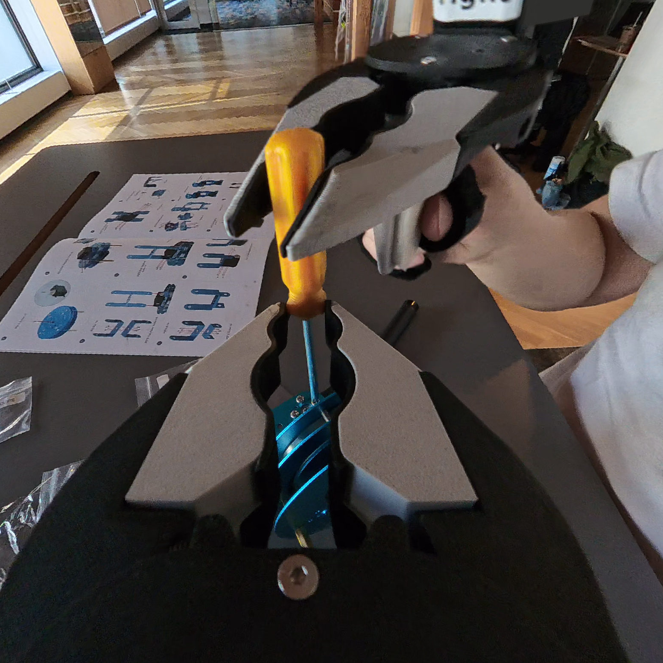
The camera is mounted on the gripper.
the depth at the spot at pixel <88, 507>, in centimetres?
Somewhere near 6.0cm.
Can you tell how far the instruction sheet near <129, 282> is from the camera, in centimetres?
39.7cm from the camera.
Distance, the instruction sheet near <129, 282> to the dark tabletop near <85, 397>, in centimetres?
It comes to 15.5cm.
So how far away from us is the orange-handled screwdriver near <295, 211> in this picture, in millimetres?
About 104mm from the camera.
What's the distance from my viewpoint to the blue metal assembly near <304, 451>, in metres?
Roughly 0.166m.
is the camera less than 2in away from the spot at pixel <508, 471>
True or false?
false
